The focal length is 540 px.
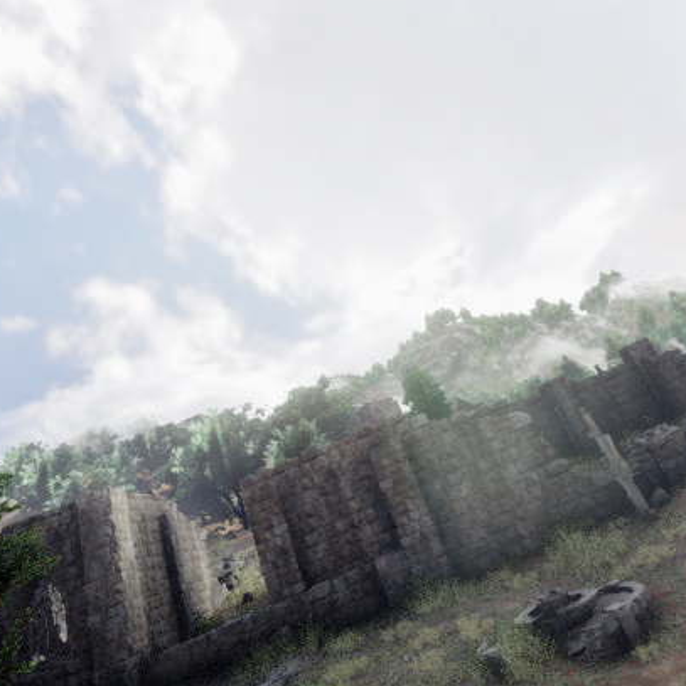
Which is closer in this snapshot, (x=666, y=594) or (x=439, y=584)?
(x=666, y=594)

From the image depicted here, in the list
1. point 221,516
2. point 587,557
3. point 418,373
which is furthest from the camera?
point 221,516

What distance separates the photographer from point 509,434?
20699 millimetres

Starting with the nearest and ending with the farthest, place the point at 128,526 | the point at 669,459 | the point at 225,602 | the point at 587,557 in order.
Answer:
the point at 587,557
the point at 669,459
the point at 128,526
the point at 225,602

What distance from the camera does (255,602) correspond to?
28307 mm

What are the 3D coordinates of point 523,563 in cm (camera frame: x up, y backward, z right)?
(-719, -1896, 602)

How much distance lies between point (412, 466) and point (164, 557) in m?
12.4

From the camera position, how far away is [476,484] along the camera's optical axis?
67.1 feet

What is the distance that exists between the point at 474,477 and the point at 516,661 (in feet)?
29.8

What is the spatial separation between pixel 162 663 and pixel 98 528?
507cm

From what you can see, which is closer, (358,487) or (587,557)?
(587,557)

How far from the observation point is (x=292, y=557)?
2064 centimetres

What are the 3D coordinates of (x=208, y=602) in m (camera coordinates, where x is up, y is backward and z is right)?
(-12.67, -28.99, -6.65)

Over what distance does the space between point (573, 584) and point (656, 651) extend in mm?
4940

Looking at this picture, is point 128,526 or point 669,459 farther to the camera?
point 128,526

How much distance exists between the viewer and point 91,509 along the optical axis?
21482 millimetres

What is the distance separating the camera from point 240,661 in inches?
750

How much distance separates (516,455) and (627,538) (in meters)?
4.50

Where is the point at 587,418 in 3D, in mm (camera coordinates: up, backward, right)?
(-2388, -17920, 7988)

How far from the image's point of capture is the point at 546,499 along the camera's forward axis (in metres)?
19.9

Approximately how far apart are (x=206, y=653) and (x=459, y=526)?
963cm

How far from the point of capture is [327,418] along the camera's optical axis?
64.9 metres

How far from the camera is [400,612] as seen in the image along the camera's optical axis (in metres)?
18.8
